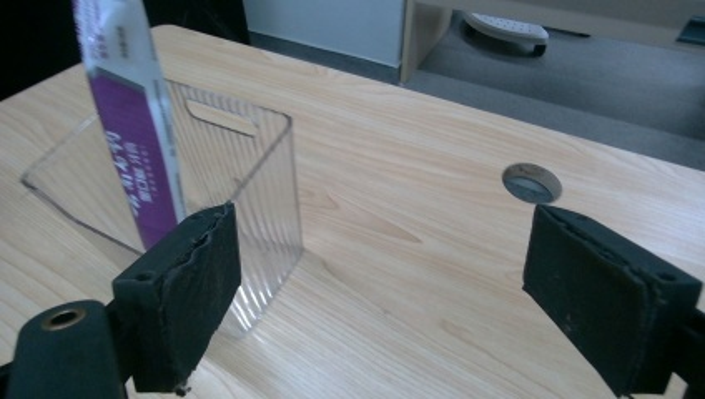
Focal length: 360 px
The physical width of the round grommet @ (531, 180) comes out to 5.0 centimetres.
Judging by eye, the round grommet @ (531, 180) is 32.2 centimetres from the camera.
